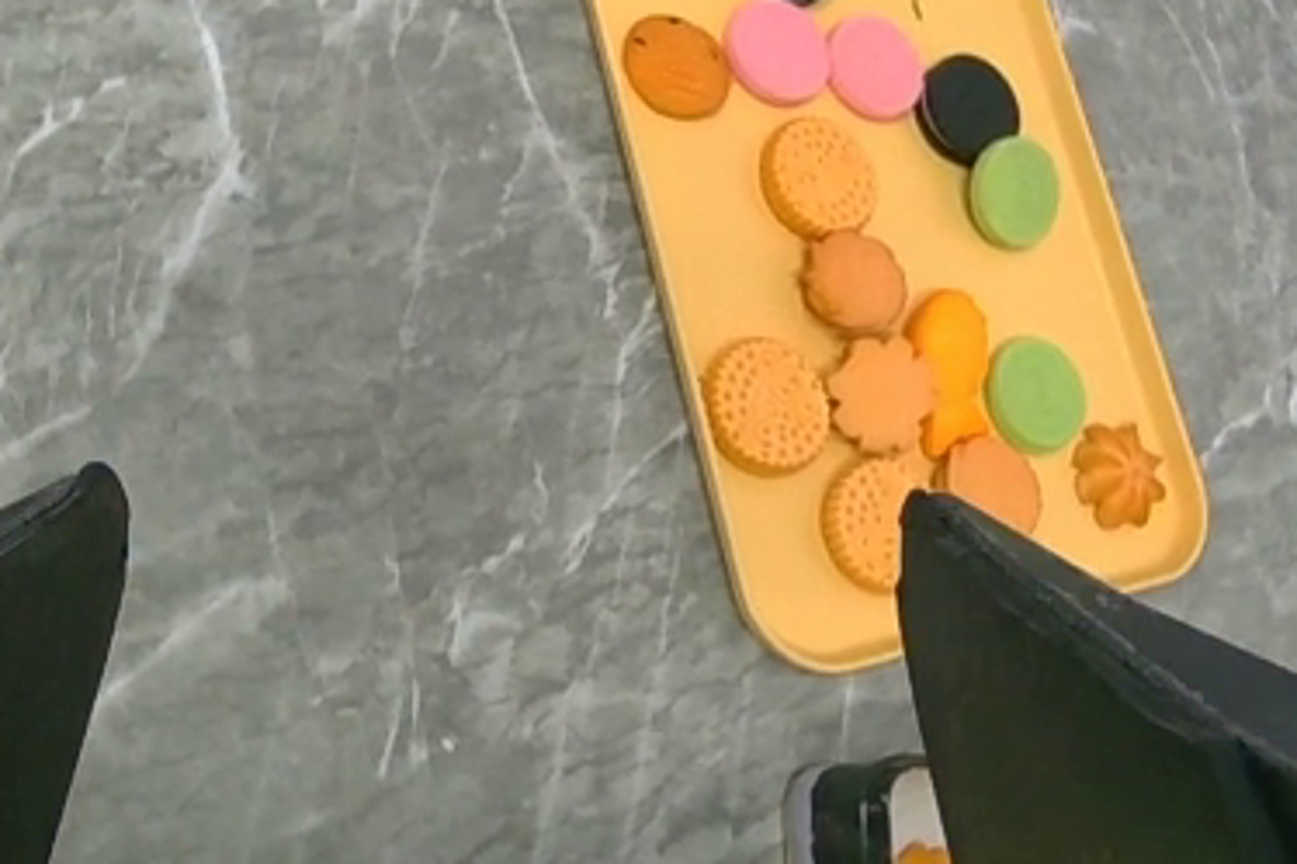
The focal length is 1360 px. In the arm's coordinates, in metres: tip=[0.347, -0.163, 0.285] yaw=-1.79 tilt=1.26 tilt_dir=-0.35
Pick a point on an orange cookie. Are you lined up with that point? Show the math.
Orange cookie: at (816, 171)
Spot straight below the gripper: (161, 714)
Gap right in the image ≈ 0.213 m
Gap up in the image ≈ 0.207 m
Image right, in the arm's axes = (cos(yaw), sin(yaw)) = (cos(-1.79), sin(-1.79)) = (-0.217, -0.976)
Image up, in the arm's axes = (-sin(yaw), cos(yaw)) = (0.976, -0.217)
Move = gap right × image right + gap up × image up = 0.213 × (-0.217, -0.976) + 0.207 × (0.976, -0.217) = (0.156, -0.253) m
Goal = tip + move = (0.347, -0.163) + (0.156, -0.253) = (0.503, -0.416) m
Length of the move = √(0.156² + (-0.253)²) = 0.297 m
Lined up (within 0.02 m)? 0.297 ≥ 0.02, so no
